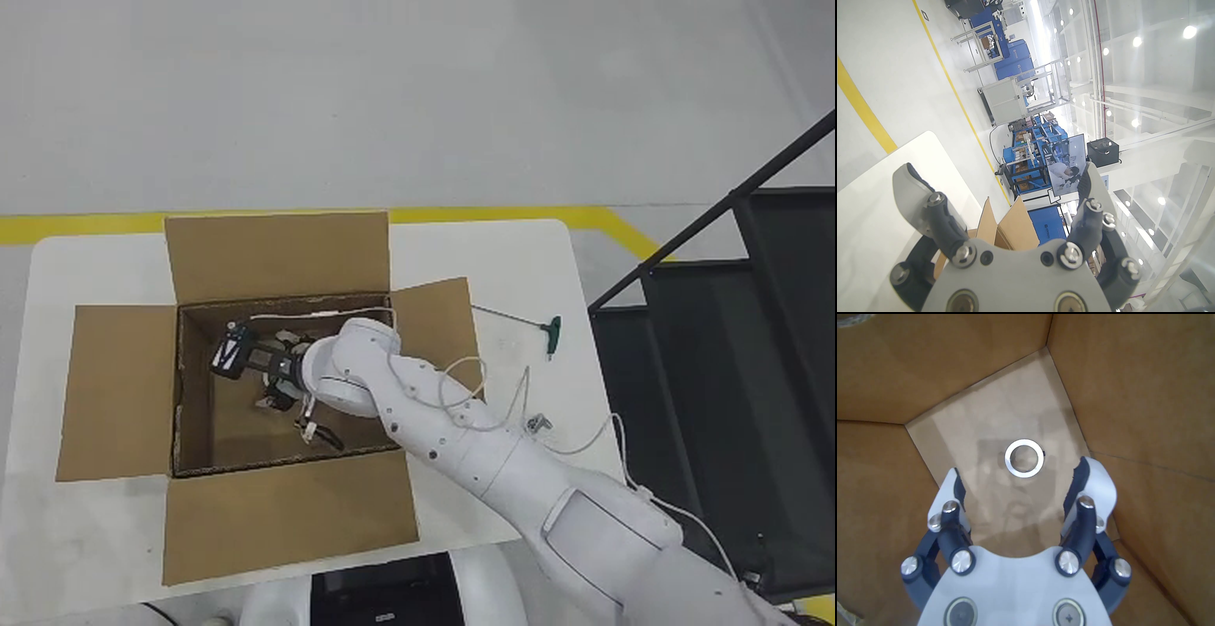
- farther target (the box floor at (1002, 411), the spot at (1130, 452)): the box floor at (1002, 411)
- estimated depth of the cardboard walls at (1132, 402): 8.2 centimetres
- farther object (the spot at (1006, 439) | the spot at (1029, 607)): the spot at (1006, 439)
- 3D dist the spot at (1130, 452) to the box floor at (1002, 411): 14.7 centimetres
